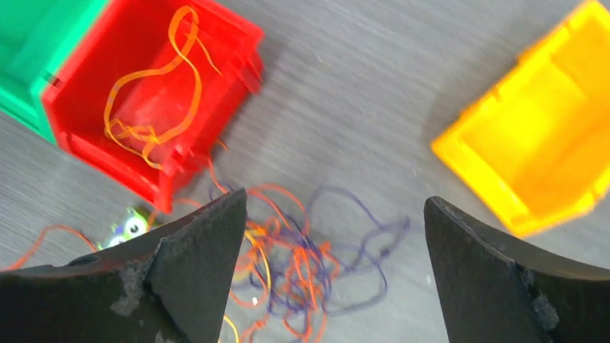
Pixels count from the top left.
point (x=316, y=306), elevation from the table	0 mm
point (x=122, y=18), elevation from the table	65 mm
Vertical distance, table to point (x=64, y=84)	75 mm
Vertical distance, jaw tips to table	198 mm
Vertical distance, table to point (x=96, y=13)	77 mm
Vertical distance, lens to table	349 mm
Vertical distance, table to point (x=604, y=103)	18 mm
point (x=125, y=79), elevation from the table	18 mm
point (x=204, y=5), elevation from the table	78 mm
